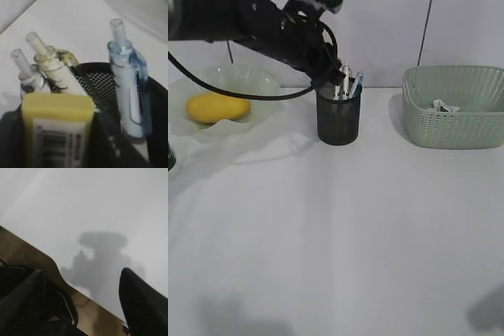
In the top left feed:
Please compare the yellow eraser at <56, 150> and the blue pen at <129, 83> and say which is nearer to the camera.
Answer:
yellow eraser
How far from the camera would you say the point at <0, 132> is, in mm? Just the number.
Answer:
102
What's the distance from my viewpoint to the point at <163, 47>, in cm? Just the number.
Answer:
28.6
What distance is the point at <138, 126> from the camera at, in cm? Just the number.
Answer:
17.0
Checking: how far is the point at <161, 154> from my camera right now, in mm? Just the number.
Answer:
166
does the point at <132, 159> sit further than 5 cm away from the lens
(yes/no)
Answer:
yes
